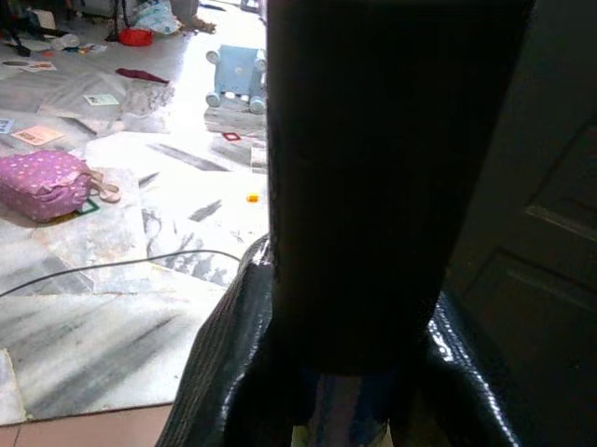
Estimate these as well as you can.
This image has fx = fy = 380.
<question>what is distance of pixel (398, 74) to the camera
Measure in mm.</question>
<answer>Roughly 58 mm from the viewpoint.</answer>
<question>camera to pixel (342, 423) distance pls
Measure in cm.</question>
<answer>6.7 cm or so.</answer>
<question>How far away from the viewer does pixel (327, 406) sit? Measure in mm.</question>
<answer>Pixel (327, 406) sits about 65 mm away.</answer>
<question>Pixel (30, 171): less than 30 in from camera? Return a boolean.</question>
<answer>False</answer>
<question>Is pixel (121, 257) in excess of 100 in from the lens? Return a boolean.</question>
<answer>False</answer>
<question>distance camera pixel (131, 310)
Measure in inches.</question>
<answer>Roughly 38.2 in.</answer>
